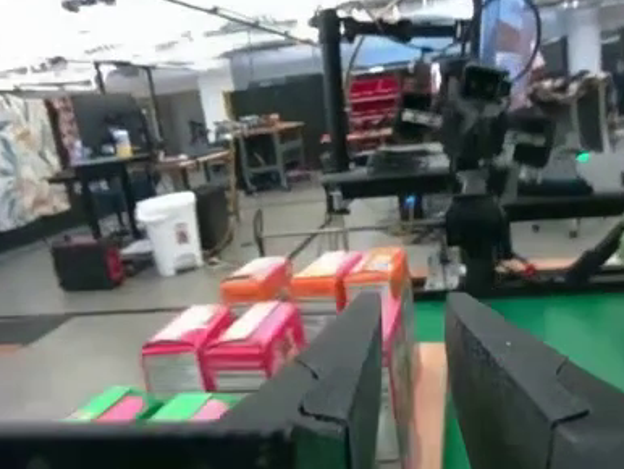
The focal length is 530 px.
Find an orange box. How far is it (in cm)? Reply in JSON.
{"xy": [256, 283], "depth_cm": 46.4}
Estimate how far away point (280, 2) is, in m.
5.254
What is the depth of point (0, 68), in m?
5.365
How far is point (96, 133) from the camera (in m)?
4.289
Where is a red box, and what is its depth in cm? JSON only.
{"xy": [259, 342], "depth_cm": 33.6}
